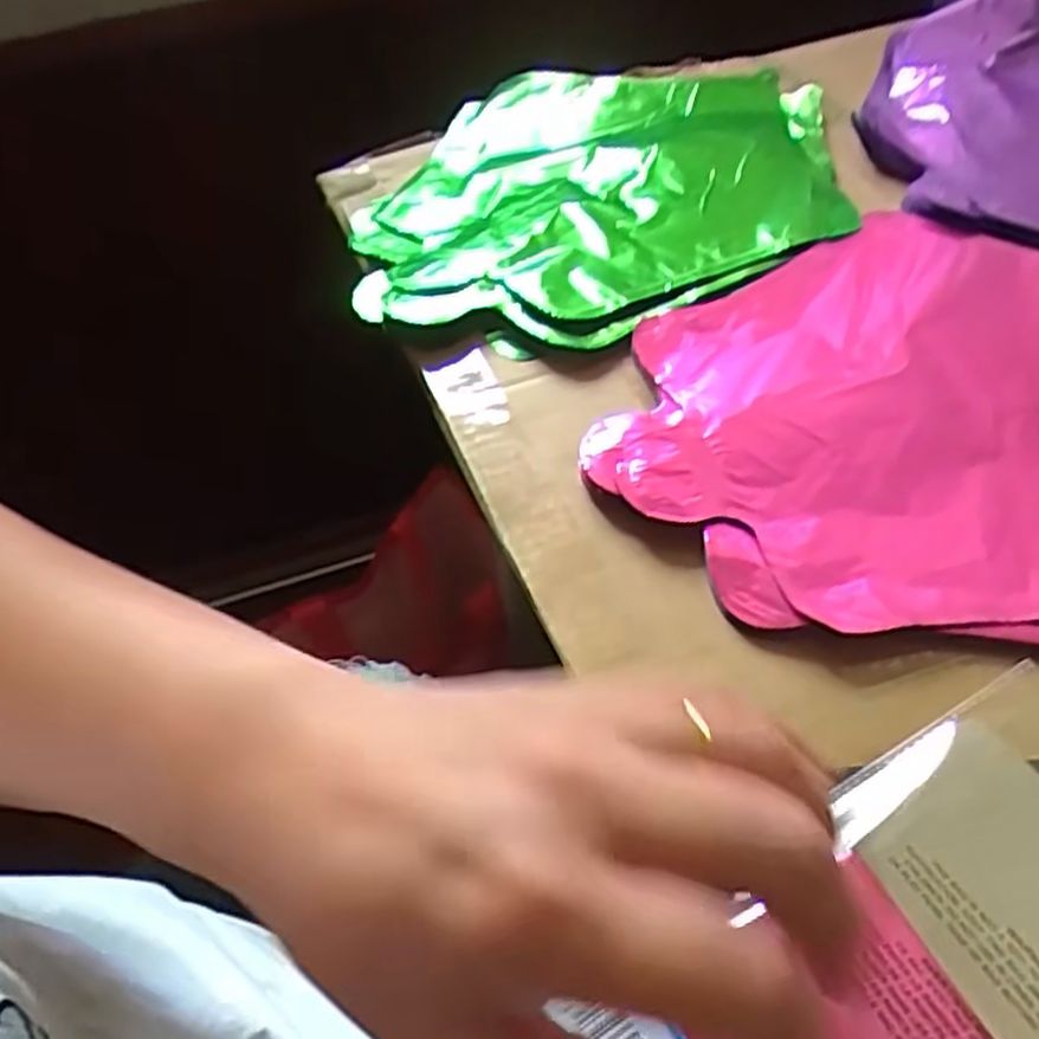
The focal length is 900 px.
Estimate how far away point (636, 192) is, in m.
0.472
